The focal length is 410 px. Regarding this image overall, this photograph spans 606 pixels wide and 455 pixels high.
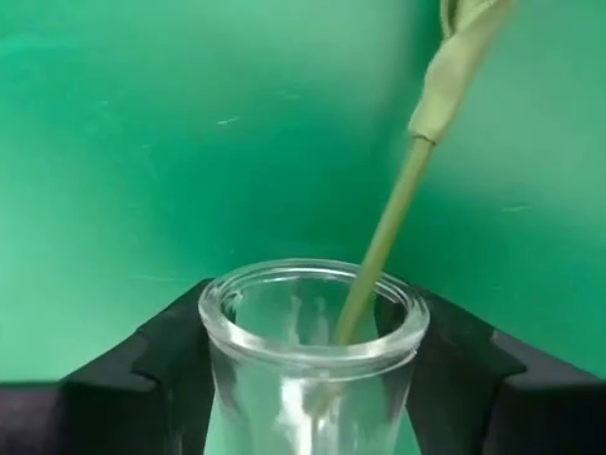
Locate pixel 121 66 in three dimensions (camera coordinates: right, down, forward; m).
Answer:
(-0.051, -0.046, 0.112)

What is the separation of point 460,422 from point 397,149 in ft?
0.23

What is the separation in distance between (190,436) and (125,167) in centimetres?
8.1

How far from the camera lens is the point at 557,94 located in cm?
11.3

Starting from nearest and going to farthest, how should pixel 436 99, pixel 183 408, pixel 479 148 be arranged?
pixel 183 408 → pixel 436 99 → pixel 479 148

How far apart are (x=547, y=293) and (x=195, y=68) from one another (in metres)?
0.12

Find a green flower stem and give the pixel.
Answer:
(395, 216)

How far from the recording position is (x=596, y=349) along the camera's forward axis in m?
0.13

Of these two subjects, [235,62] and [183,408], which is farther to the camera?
[235,62]

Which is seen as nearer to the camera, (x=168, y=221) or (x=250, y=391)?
(x=250, y=391)

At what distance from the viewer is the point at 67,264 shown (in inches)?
5.01

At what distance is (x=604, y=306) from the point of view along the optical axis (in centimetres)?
12.8

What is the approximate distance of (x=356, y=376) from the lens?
76mm

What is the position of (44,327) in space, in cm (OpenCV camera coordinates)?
(-8.9, 3.4, 13.3)

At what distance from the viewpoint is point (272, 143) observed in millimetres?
116

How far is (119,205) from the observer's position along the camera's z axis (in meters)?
0.12

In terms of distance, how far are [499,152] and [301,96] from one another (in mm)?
56

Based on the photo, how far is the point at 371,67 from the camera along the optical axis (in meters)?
0.11

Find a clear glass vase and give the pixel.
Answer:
(314, 315)
